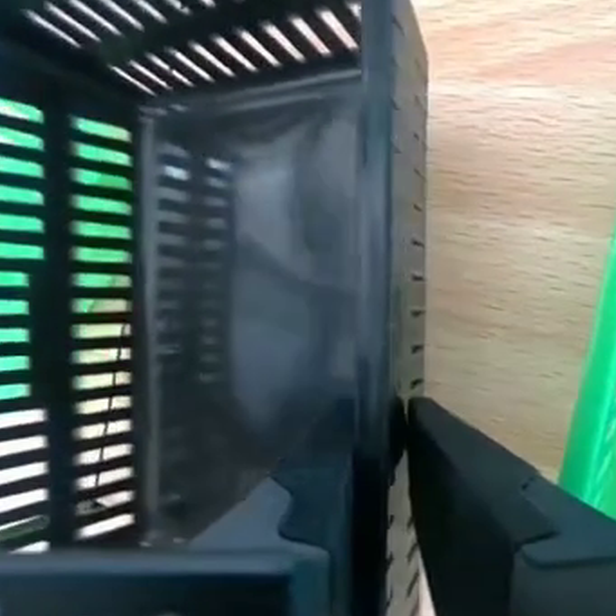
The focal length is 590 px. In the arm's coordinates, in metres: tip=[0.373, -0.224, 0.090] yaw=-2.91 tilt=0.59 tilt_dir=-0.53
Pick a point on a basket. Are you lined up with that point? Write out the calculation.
Basket: at (378, 320)
Spot straight below the gripper: (453, 396)
Gap right in the picture ≈ 0.004 m
Gap up in the picture ≈ 0.018 m
Picture right, in the arm's axes = (cos(yaw), sin(yaw)) = (cos(-2.91), sin(-2.91)) = (-0.973, -0.230)
Picture up, in the arm's axes = (-sin(yaw), cos(yaw)) = (0.230, -0.973)
Move = gap right × picture right + gap up × picture up = 0.004 × (-0.973, -0.230) + 0.018 × (0.230, -0.973) = (0.000, -0.018) m
Target = tip + move = (0.373, -0.224) + (0.000, -0.018) = (0.373, -0.242) m
Distance to move = √(0.000² + (-0.018)²) = 0.018 m
Lined up (within 0.02 m)? 0.018 < 0.02, so yes
